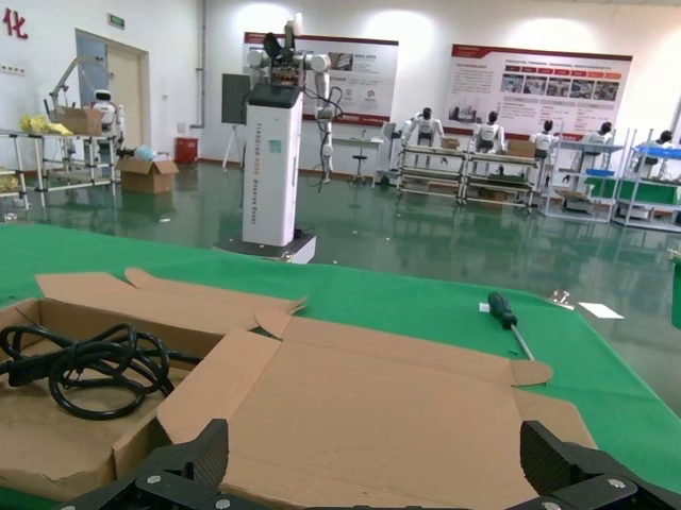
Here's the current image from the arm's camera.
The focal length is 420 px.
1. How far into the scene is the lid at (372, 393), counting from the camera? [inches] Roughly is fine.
14 inches.
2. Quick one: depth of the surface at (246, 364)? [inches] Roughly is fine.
15 inches.
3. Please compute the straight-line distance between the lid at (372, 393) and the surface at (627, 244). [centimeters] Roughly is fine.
547 centimeters.
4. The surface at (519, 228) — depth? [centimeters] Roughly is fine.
503 centimeters.
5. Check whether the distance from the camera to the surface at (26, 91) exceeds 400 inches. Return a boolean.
False
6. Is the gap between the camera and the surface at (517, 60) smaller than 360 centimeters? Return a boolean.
False
